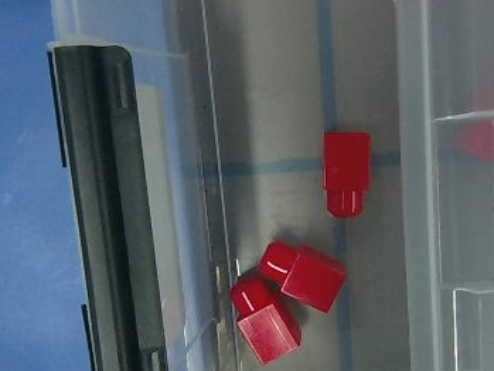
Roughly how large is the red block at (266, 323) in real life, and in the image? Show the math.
Physical span ≈ 5.8 cm
Opposite edges: (240, 281), (285, 353)
Span in pixels = √((285 − 240)² + (353 − 281)²) = 85 px
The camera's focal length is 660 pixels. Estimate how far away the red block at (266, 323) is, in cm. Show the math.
Depth = focal length × physical span / span in pixels = 660 × 5.8 / 85 = 45.0 cm
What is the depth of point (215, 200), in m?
0.466
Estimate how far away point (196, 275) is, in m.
0.455
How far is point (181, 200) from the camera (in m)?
0.435
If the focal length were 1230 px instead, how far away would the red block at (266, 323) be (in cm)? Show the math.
Depth = focal length × physical span / span in pixels = 1230 × 5.8 / 85 = 83.9 cm
